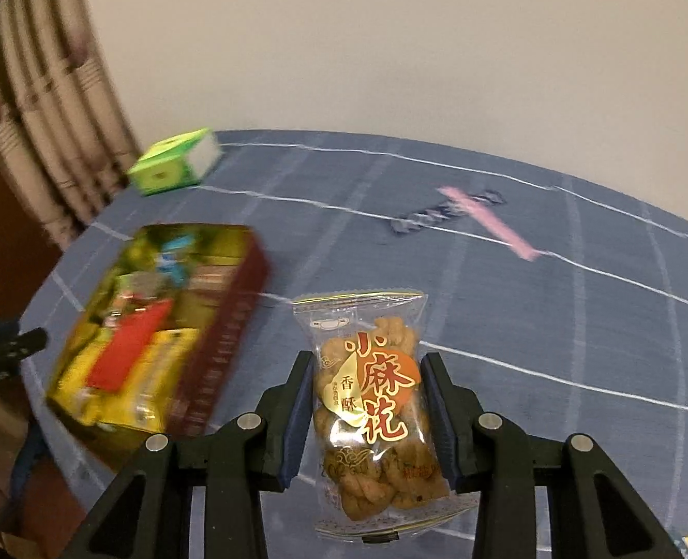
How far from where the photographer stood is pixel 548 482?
5.9cm

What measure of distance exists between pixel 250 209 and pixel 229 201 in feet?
0.149

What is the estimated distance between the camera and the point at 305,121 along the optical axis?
0.488 metres

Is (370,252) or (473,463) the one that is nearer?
(473,463)

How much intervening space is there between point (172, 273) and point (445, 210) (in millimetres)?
296

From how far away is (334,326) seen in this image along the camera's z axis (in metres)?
0.128

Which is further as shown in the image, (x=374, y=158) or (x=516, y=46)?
(x=374, y=158)

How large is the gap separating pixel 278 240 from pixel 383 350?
0.801 ft

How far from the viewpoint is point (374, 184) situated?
14.46 inches

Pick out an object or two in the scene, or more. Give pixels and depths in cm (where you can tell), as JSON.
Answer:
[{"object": "counter", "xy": [603, 321], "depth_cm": 20.8}, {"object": "green tissue pack", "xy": [174, 166], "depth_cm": 42.1}, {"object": "gold tin", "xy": [226, 342], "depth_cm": 24.1}, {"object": "curtain", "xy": [34, 109]}]

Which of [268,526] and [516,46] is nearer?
[268,526]

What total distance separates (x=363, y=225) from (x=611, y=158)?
342 mm

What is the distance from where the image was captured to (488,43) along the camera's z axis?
27.5 cm

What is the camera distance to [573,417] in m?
0.170

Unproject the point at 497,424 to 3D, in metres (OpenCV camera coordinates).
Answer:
(0.040, 0.039, 0.072)

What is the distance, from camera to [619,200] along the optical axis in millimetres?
293

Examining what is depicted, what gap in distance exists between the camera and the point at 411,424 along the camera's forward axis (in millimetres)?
93

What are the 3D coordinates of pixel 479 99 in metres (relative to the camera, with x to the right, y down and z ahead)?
(0.170, -0.232, 0.336)
